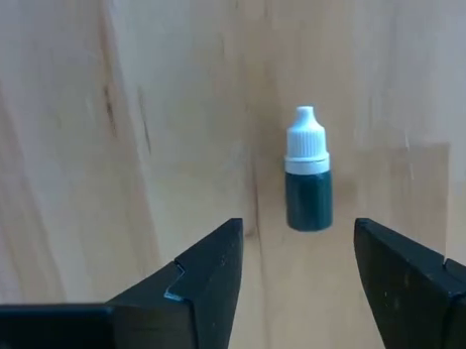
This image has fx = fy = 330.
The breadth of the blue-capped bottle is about 1.7 cm.
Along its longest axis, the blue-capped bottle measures 4.9 cm.
